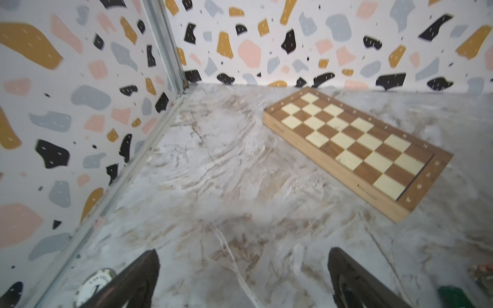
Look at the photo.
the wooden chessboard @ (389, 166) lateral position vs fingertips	Right by 18.2 cm
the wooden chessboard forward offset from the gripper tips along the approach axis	12.8 cm
